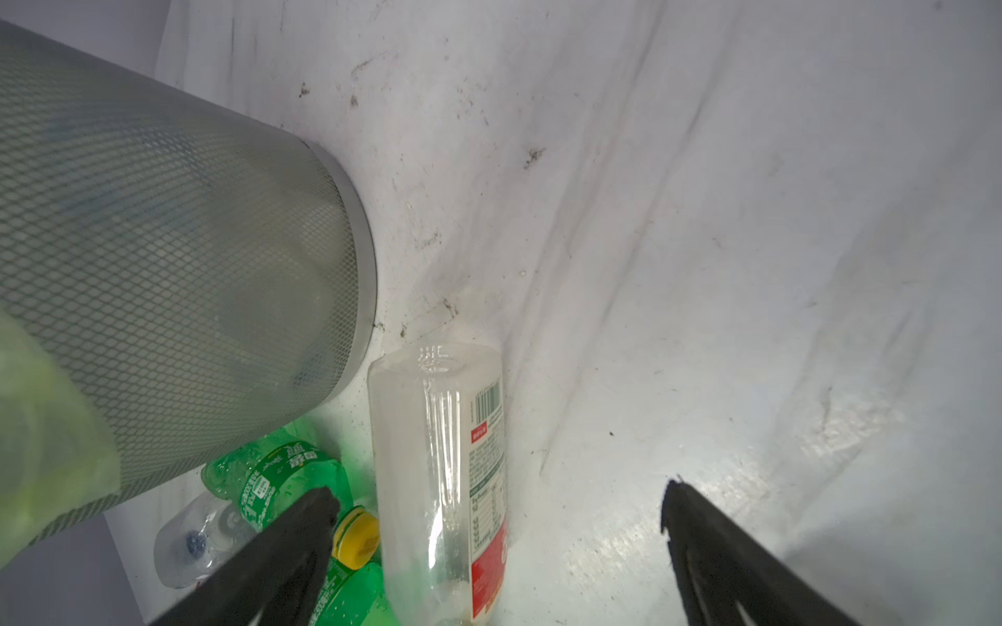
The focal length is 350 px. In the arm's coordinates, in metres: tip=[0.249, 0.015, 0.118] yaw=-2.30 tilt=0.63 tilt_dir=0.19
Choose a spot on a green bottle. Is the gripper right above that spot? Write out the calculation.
Green bottle: pixel (262, 477)
Going straight down, the gripper lands at: (596, 390)
Error right in the picture ≈ -0.218 m
Error up in the picture ≈ -0.080 m
Picture right, in the arm's axes = (cos(yaw), sin(yaw)) = (cos(-2.30), sin(-2.30)) = (-0.666, -0.746)
Picture up, in the arm's axes = (-sin(yaw), cos(yaw)) = (0.746, -0.666)
Move = error right × picture right + error up × picture up = -0.218 × (-0.666, -0.746) + (-0.080) × (0.746, -0.666) = (0.086, 0.216) m
Goal = tip + move = (0.249, 0.015) + (0.086, 0.216) = (0.335, 0.231) m
Length of the move = √(0.086² + 0.216²) = 0.232 m
Lined up (within 0.02 m)? 0.232 ≥ 0.02, so no
